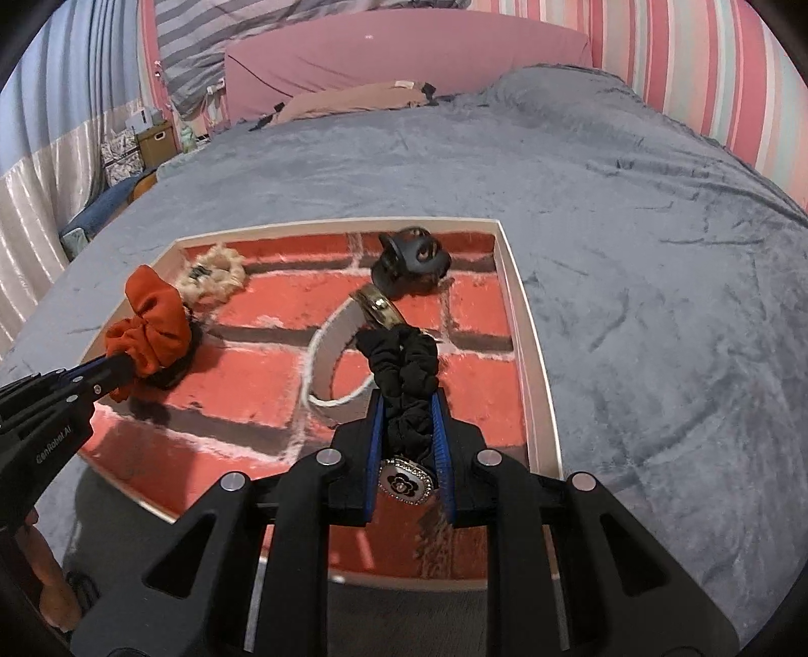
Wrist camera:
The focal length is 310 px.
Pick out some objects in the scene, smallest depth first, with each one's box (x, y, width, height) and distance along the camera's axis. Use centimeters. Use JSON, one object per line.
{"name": "brick pattern tray", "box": [82, 219, 478, 369], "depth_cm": 16.3}
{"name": "white belt", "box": [301, 284, 104, 143], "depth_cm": 16.3}
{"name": "black hair claw clip", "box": [371, 226, 80, 74], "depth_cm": 20.5}
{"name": "beige scrunchie", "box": [174, 243, 72, 63], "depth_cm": 23.1}

